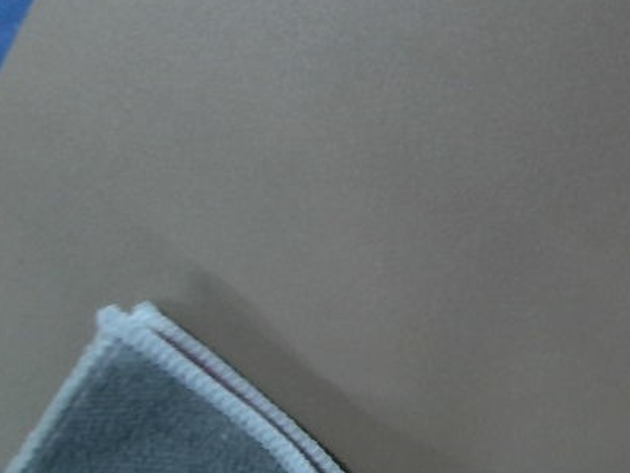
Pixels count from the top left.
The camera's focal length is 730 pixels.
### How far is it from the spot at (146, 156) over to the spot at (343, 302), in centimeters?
roughly 6.3 cm

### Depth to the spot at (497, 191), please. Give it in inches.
roughly 6.6 in

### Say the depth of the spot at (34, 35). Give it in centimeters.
roughly 19.7 cm

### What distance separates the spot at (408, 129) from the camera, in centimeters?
roughly 17.2 cm

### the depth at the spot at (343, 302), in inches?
roughly 7.0 in

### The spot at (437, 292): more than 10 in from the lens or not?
no

